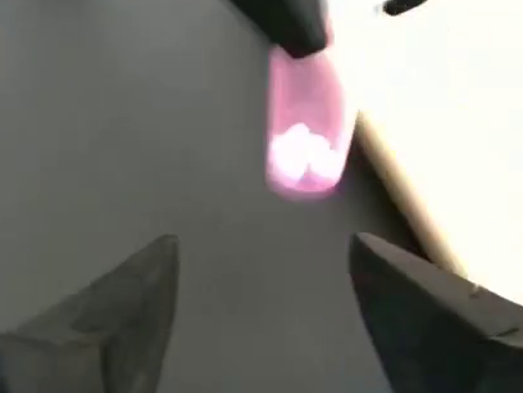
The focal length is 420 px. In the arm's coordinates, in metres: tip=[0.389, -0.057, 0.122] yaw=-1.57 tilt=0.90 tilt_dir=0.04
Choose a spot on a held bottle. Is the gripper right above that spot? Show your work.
Held bottle: pixel (304, 131)
Going straight down, the gripper lands at: (255, 337)
Offset right in the image ≈ 0.011 m
Offset up in the image ≈ 0.026 m
Image right, in the arm's axes = (cos(yaw), sin(yaw)) = (cos(-1.57), sin(-1.57)) = (0.001, -1.000)
Image up, in the arm's axes = (-sin(yaw), cos(yaw)) = (1.000, 0.001)
Move = offset right × image right + offset up × image up = 0.011 × (0.001, -1.000) + 0.026 × (1.000, 0.001) = (0.026, -0.011) m
Target = tip + move = (0.389, -0.057) + (0.026, -0.011) = (0.415, -0.068) m
Length of the move = √(0.026² + (-0.011)²) = 0.028 m
Lined up (within 0.02 m)? 0.028 ≥ 0.02, so no
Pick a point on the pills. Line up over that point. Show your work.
Pills: pixel (304, 165)
Going straight down, the gripper lands at: (255, 337)
Offset right in the image ≈ 0.012 m
Offset up in the image ≈ 0.023 m
Image right, in the arm's axes = (cos(yaw), sin(yaw)) = (cos(-1.57), sin(-1.57)) = (0.001, -1.000)
Image up, in the arm's axes = (-sin(yaw), cos(yaw)) = (1.000, 0.001)
Move = offset right × image right + offset up × image up = 0.012 × (0.001, -1.000) + 0.023 × (1.000, 0.001) = (0.023, -0.012) m
Target = tip + move = (0.389, -0.057) + (0.023, -0.012) = (0.412, -0.069) m
Length of the move = √(0.023² + (-0.012)²) = 0.026 m
Lined up to begin with (within 0.02 m)? 0.026 ≥ 0.02, so no
